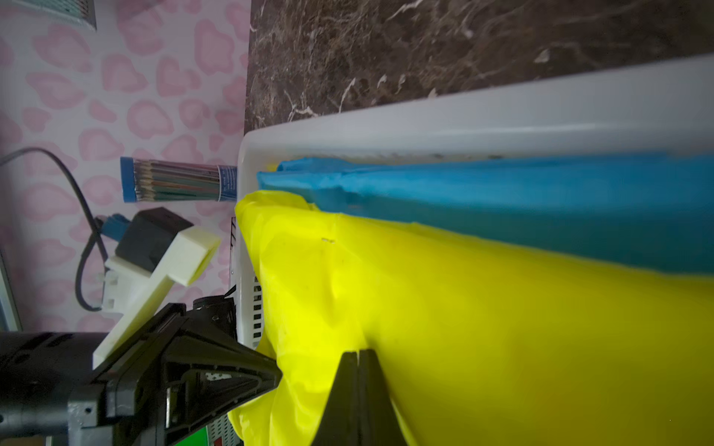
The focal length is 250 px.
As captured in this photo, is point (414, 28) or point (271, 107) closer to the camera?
point (414, 28)

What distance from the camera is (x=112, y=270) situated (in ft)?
0.47

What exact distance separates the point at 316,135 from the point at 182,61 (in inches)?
21.69

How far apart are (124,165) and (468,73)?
0.47 m

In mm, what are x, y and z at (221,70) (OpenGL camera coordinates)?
(-283, 305, -536)

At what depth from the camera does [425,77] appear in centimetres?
20.0

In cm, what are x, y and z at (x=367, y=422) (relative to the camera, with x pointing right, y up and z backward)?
(0.4, -4.7, -6.3)

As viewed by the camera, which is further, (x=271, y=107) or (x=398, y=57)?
(x=271, y=107)

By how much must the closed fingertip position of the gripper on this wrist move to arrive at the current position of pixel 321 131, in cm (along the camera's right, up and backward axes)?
(-1.7, 9.3, -2.8)

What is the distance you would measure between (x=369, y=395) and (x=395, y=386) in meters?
0.02

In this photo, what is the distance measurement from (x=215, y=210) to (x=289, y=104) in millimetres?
386

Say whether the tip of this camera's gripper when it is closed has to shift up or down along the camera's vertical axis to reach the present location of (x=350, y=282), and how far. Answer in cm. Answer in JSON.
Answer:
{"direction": "up", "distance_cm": 2.7}

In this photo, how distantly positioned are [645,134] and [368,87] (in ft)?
0.77

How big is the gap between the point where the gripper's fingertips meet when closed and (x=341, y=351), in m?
0.02

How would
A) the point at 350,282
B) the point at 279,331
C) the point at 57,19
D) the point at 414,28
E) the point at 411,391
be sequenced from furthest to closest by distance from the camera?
the point at 57,19 > the point at 414,28 > the point at 279,331 > the point at 350,282 > the point at 411,391

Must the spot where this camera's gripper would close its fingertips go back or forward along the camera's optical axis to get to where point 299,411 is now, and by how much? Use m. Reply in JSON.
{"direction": "forward", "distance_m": 0.041}

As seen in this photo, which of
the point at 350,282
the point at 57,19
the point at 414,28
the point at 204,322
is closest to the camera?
the point at 350,282

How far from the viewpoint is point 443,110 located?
7.4cm

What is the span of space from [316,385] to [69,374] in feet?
0.44

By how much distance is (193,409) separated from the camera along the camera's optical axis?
169 mm

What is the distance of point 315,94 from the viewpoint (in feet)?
1.07

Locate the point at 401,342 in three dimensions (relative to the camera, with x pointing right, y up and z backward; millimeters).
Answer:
(17, -39, -89)

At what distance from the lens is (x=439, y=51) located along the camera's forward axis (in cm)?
19.0

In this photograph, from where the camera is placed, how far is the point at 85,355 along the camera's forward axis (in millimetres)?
142

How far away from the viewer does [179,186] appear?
41.7cm

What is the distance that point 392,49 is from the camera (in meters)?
0.23

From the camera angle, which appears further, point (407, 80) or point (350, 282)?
point (407, 80)
